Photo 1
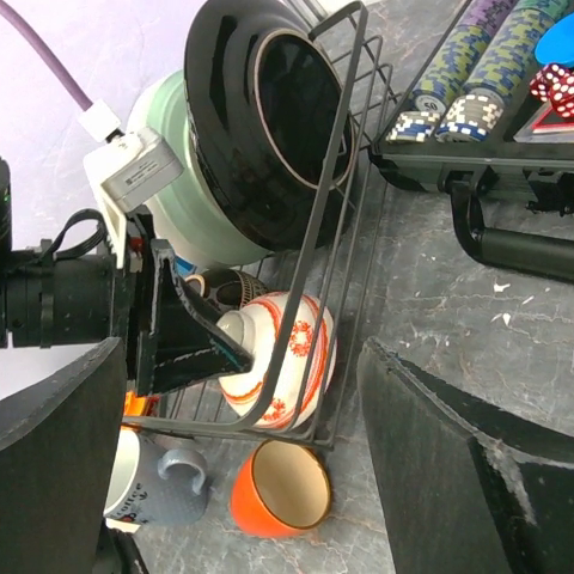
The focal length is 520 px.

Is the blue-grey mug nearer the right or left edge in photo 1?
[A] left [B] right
A
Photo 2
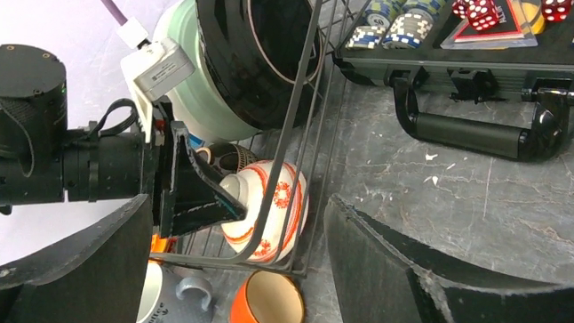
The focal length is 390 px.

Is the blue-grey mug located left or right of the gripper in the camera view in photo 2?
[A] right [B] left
B
